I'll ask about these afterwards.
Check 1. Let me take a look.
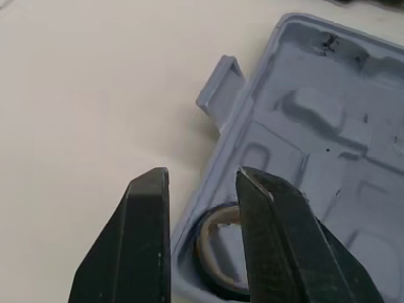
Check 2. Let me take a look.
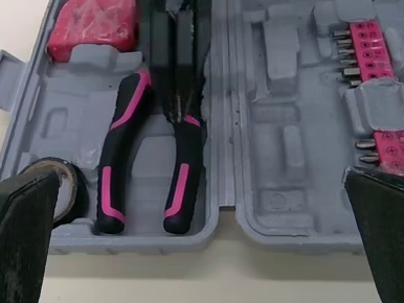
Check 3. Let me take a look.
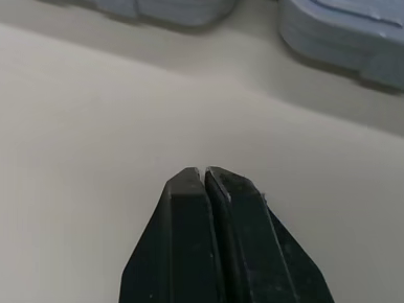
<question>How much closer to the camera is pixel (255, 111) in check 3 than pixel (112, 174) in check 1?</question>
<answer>10.2 cm</answer>
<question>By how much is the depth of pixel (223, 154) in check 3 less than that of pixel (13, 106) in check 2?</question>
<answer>12.9 cm</answer>
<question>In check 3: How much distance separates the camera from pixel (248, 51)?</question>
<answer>11.6 cm</answer>
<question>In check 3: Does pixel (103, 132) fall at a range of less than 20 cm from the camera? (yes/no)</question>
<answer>Yes</answer>
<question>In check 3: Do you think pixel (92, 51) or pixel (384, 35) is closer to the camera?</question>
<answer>Pixel (384, 35)</answer>
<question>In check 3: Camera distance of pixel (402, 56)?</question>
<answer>9.6 cm</answer>
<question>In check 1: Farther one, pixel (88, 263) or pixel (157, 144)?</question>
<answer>Pixel (157, 144)</answer>
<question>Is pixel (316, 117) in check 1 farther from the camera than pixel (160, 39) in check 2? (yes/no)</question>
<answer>Yes</answer>
